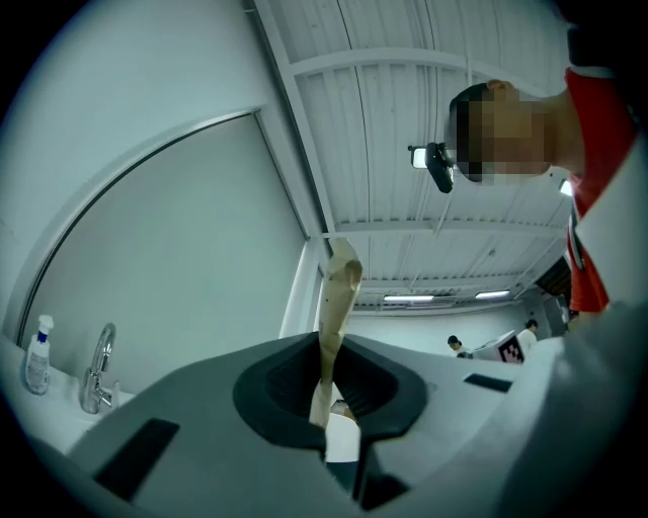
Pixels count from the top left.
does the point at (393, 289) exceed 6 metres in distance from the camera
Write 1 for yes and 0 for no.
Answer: 0
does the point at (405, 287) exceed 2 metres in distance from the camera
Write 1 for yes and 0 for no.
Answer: 1
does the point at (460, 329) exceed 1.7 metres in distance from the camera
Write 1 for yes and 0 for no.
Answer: 1
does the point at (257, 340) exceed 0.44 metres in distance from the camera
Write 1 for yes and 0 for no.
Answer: 1
